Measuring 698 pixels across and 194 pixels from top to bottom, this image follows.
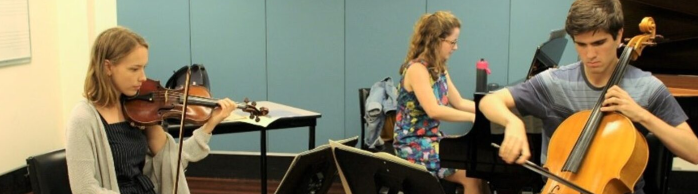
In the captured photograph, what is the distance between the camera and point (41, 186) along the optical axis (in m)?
2.60

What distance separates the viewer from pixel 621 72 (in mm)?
2165

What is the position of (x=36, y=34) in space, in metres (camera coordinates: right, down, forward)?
(-2.00, -0.40, 5.06)

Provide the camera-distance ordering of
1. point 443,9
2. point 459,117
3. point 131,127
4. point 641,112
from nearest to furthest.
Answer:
point 641,112 → point 131,127 → point 459,117 → point 443,9

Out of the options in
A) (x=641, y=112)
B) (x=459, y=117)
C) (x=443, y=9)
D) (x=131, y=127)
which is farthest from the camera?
(x=443, y=9)

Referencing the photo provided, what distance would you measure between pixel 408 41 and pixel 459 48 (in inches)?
13.2

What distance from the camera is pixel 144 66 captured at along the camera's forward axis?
2.72m

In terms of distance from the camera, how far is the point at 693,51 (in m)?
3.74

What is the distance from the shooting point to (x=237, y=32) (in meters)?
5.18

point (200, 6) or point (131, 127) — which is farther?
point (200, 6)

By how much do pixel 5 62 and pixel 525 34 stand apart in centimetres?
321

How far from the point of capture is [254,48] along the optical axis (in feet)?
17.1

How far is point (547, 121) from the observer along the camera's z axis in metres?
2.47

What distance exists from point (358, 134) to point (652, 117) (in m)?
3.28

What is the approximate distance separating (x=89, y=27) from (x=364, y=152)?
131 inches

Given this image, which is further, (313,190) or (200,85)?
(200,85)

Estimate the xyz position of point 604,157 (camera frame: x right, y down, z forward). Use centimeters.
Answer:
(68, 16, 206)

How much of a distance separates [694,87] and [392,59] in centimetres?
197

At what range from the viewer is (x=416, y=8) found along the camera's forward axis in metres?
5.03

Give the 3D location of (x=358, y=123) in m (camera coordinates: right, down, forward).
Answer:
(0.07, 0.18, 5.24)

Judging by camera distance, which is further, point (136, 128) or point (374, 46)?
point (374, 46)

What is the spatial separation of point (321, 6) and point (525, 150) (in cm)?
314

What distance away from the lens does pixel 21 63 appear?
492 cm
